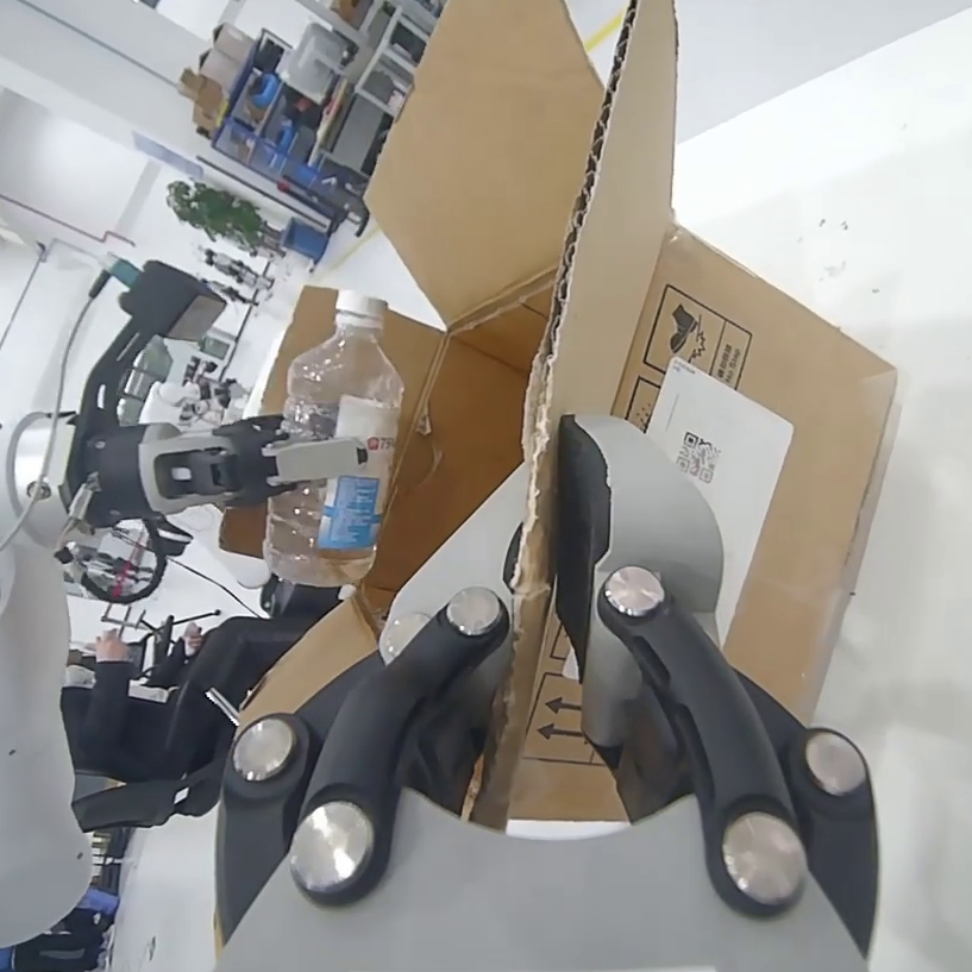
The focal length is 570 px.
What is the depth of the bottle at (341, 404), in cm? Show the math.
Real span ≈ 18.2 cm
Endpoints: (314, 586), (358, 295)
Apparent span = √((358 − 314)² + (586 − 295)²) = 294 px
Depth = focal length × real span ÷ apparent span = 570 × 18.2 ÷ 294 = 35.3 cm
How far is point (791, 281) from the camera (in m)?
0.41
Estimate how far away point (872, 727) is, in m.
0.28
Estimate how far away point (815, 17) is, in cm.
140.3
